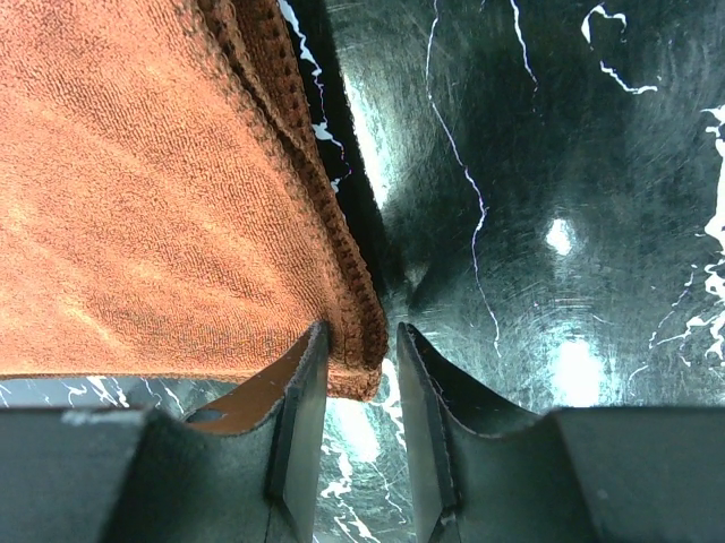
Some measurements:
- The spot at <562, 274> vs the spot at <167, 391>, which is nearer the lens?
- The spot at <562, 274>
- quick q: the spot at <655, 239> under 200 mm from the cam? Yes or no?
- Yes
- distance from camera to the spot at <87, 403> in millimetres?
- 270 mm
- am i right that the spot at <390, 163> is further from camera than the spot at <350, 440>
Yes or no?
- No
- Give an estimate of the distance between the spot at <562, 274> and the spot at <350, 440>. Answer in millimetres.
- 128 mm
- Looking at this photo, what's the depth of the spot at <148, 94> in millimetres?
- 124 mm
